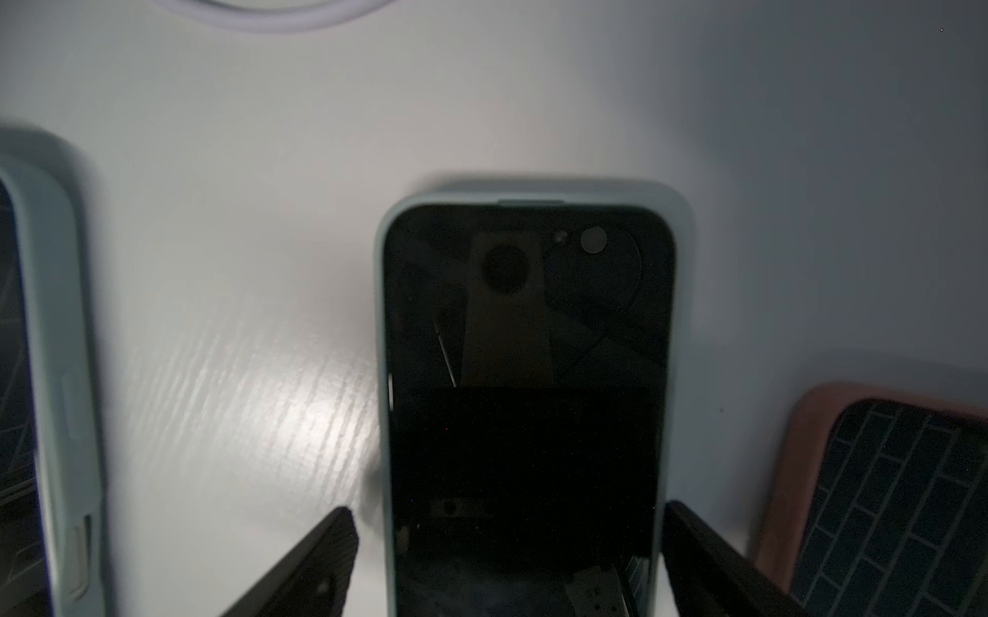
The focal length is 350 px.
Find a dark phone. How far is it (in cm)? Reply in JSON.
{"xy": [530, 294], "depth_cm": 8.9}
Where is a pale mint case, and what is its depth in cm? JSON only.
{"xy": [512, 194], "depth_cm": 9.3}
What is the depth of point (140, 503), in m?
0.10
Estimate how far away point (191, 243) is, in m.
0.09
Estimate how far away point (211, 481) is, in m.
0.10
